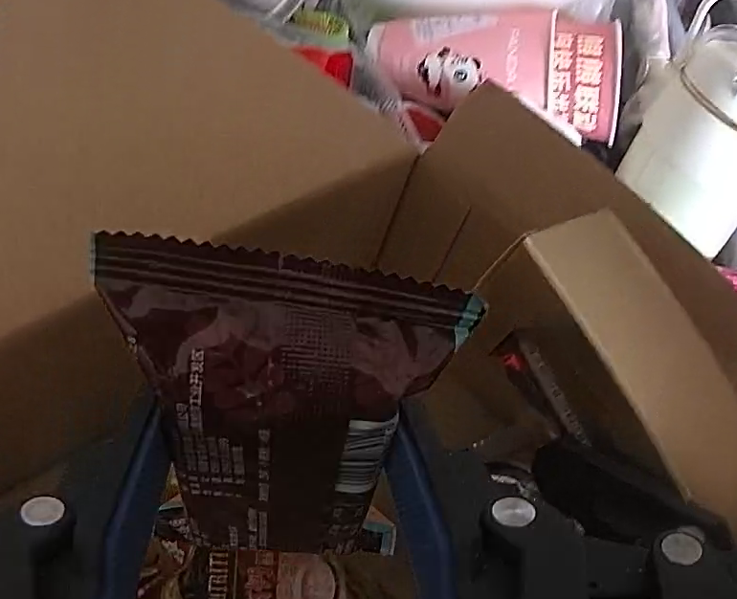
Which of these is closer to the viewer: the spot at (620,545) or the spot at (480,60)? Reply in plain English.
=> The spot at (620,545) is closest.
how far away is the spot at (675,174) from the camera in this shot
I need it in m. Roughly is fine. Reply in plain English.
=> 0.33 meters or so.
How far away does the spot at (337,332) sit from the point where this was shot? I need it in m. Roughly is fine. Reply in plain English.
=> About 0.10 meters from the camera.
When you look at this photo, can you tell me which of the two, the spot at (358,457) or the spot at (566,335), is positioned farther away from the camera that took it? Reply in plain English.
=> I think the spot at (566,335).
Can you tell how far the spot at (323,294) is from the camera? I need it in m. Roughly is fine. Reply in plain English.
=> Depth: 0.10 meters.
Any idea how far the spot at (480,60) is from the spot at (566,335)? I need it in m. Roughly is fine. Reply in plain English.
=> Roughly 0.27 meters in a straight line.
